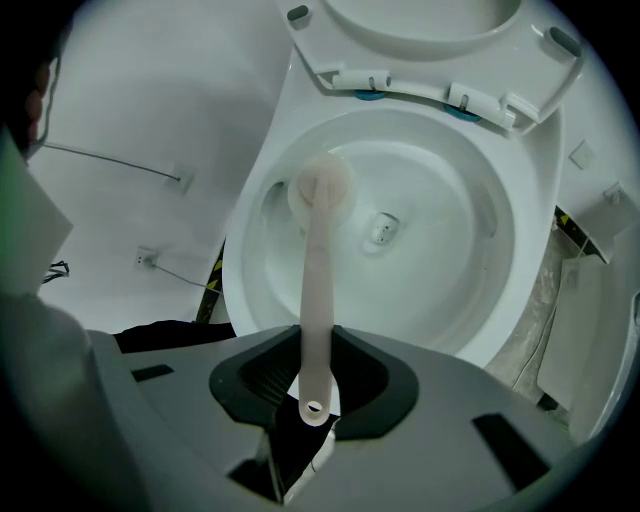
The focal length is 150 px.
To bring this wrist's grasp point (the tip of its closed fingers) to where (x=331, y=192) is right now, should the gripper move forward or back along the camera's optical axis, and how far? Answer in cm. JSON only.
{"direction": "forward", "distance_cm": 6.2}

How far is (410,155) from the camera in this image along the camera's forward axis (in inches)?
7.75

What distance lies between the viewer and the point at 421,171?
201mm

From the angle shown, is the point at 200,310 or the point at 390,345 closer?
the point at 390,345

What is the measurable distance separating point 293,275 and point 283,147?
0.21m

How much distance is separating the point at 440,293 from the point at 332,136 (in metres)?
0.30

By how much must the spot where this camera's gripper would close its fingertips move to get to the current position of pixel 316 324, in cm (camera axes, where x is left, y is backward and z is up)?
(-0.5, 0.2, 0.2)

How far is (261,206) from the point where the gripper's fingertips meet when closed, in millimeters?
185

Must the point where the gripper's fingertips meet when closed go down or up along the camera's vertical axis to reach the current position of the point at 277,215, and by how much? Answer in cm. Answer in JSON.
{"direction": "up", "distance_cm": 12.3}

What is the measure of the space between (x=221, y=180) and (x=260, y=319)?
69.4cm

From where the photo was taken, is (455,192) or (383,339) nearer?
(383,339)

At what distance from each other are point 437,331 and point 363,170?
28.6 centimetres

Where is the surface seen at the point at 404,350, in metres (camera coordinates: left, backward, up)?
(-0.045, -0.067, -0.051)

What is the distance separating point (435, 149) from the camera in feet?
0.54

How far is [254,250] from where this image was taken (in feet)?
0.71

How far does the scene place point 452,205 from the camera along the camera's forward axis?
0.18 m

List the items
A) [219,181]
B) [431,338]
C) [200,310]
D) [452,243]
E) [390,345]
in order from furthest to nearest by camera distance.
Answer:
1. [200,310]
2. [219,181]
3. [452,243]
4. [431,338]
5. [390,345]

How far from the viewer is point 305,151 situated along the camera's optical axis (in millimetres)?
230

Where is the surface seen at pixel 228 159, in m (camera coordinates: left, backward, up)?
(0.412, -0.557, 0.431)

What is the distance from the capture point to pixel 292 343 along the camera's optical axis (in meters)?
0.09

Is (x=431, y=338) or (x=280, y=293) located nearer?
(x=431, y=338)

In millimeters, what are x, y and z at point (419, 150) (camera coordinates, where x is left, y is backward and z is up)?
(-156, -184, 164)

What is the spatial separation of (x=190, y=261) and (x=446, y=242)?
90.0cm

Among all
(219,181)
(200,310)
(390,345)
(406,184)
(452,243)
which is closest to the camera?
(390,345)

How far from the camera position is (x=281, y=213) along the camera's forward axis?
263mm

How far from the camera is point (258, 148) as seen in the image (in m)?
0.65

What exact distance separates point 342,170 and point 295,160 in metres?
0.11
